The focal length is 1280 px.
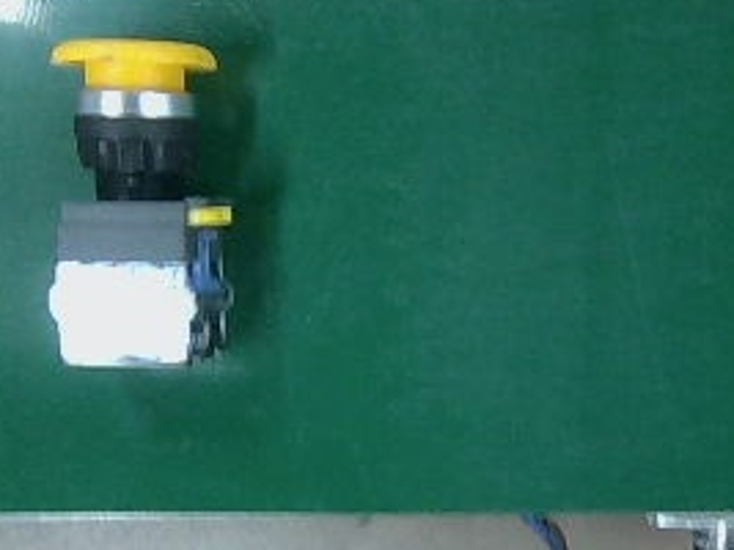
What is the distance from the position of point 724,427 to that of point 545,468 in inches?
1.90

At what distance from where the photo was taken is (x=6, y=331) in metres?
0.362

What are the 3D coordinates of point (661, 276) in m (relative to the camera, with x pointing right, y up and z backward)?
(0.076, 0.000, -0.329)

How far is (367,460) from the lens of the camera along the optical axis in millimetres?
341

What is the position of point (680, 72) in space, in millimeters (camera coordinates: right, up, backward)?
(81, 53, -329)

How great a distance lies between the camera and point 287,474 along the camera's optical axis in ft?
1.131

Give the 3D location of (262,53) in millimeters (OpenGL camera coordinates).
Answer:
(-26, 58, -350)

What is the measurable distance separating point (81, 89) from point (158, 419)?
0.293ft

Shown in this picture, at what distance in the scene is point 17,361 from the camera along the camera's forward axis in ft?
1.183

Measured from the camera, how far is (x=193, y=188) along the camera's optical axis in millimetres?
353

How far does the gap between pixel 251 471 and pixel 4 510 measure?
6.8cm

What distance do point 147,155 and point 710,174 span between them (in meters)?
0.144

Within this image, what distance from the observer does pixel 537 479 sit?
0.332 metres

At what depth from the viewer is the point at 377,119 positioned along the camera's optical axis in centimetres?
34.4

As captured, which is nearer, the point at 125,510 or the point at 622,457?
the point at 622,457

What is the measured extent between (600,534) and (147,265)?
169 mm

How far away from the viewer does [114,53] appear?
13.25 inches

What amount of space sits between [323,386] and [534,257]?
0.066 meters

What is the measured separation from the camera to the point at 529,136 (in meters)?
0.337

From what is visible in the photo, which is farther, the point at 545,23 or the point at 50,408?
the point at 50,408
